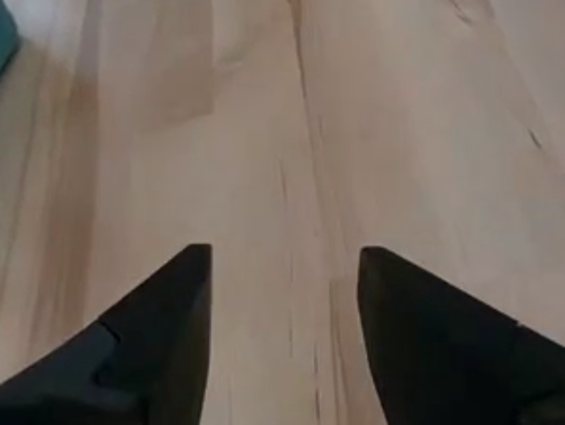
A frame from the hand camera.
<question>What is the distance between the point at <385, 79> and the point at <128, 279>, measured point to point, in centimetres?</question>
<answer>About 14.7 centimetres apart.</answer>
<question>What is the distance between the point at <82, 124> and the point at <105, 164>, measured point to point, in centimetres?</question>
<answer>About 3.9 centimetres apart.</answer>
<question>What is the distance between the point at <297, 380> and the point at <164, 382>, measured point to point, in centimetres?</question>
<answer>About 16.6 centimetres apart.</answer>
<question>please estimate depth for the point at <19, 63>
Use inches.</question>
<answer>It's about 15.3 inches away.</answer>
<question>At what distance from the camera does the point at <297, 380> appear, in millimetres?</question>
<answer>Its depth is about 225 millimetres.</answer>
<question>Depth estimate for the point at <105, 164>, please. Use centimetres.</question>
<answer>Close to 31.4 centimetres.</answer>
